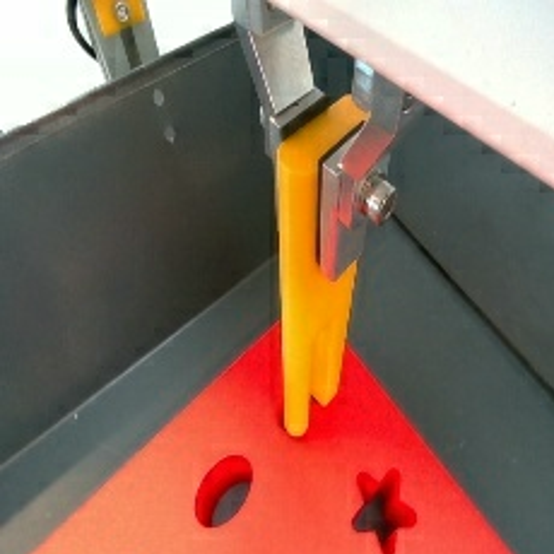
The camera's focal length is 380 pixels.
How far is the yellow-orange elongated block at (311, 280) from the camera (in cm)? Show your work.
Real span: about 14.9 cm
Opposite edges: (302, 435), (322, 113)
Span in the image = sqrt((322 - 302)^2 + (435 - 113)^2) = 323 px
Depth = focal length * real span / span in the image = 380 * 14.9 / 323 = 17.5 cm
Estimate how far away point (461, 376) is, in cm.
31.0
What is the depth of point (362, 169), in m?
0.11
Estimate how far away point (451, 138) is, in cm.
34.1
